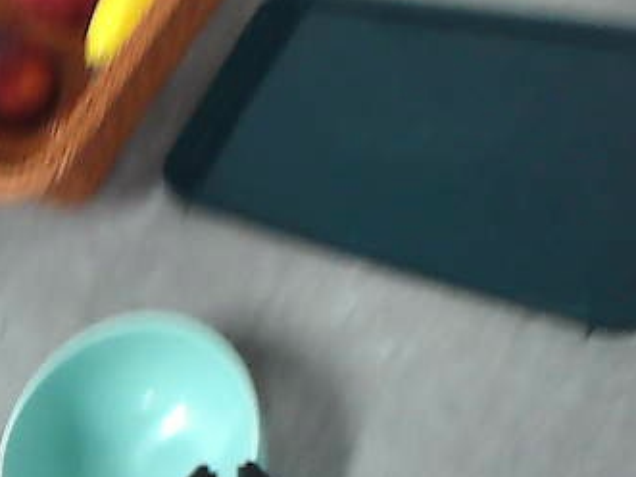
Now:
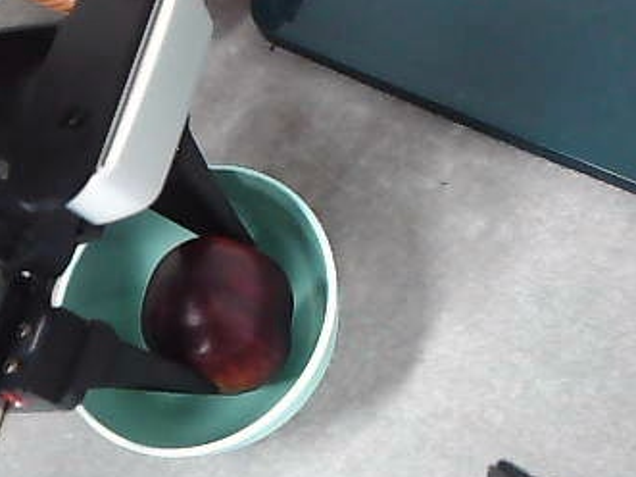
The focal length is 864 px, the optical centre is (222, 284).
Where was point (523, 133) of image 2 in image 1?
[415, 264]
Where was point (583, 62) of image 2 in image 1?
[457, 199]
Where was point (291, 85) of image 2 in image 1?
[207, 240]
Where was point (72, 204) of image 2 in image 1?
moved
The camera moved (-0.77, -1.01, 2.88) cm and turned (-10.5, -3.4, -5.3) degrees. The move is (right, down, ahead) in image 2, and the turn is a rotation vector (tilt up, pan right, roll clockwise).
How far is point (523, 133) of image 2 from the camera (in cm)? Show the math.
In image 1: (415, 264)
Lens distortion: small
Corrected for the turn = (415, 264) rotated by (10.5, 3.4, 5.3) degrees = (483, 123)
Shift in x = 483 - 523 = -40 px
Pixels from centre = 483 - 222 = 261 px
Depth = (focal length * move right - pixels from centre * move ahead) / shift = (864 * (-0.77) - 261 * 2.88) / (-40) = (-665.28 - 751.68) / (-40) = -1416.96 / (-40) = 35.4 cm
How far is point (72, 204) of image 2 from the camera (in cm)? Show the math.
In image 1: it moved, so can't triangulate
Depth by eye ~ 21.3 cm
